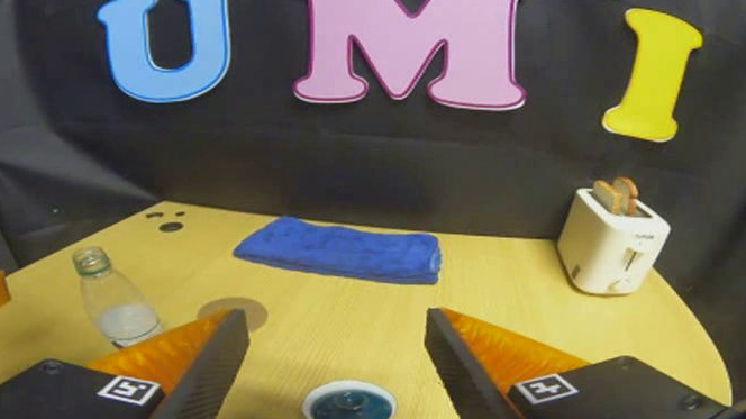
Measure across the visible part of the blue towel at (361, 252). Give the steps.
Physical size ≈ 37.1 cm
Opposite edges: (246, 238), (440, 262)
Size in the image = √((440 - 246)² + (262 - 238)²) = 195 px
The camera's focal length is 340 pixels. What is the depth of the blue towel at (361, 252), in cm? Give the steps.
Distance = focal length × physical size / size in the image = 340 × 37.1 / 195 = 64.7 cm
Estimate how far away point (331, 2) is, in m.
0.44
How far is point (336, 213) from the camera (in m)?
0.69
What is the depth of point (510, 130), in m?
0.51
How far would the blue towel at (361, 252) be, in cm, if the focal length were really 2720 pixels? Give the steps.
Distance = focal length × physical size / size in the image = 2720 × 37.1 / 195 = 517.5 cm
